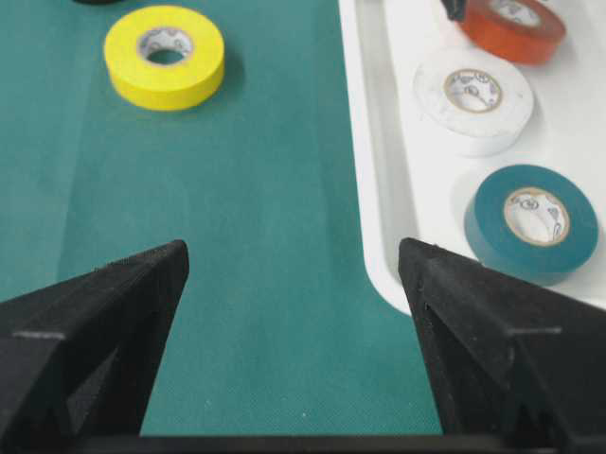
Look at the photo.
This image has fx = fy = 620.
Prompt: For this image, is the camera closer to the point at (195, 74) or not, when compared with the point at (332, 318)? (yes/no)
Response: No.

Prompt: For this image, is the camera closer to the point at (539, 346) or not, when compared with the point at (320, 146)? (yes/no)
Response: Yes.

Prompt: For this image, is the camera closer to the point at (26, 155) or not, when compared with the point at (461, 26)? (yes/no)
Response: Yes.

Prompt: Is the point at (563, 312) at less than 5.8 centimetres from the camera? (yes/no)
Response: No.

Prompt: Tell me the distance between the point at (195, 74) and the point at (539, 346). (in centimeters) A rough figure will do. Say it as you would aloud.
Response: Thirty-three centimetres.

